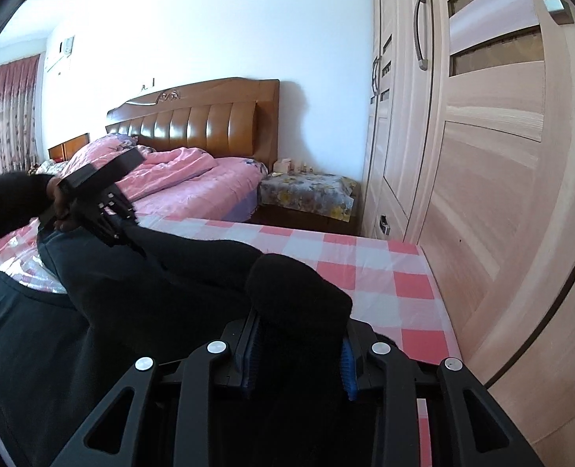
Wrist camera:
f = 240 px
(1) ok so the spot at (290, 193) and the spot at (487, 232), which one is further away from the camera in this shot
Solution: spot at (290, 193)
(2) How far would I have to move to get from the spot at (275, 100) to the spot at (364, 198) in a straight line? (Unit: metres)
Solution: 0.86
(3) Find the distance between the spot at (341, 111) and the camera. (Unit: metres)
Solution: 1.43
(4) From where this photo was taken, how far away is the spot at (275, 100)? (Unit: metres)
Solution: 1.44
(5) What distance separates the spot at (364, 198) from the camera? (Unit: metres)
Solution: 1.30
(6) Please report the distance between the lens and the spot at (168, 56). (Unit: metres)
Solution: 1.46
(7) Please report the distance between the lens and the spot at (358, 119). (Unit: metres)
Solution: 1.43
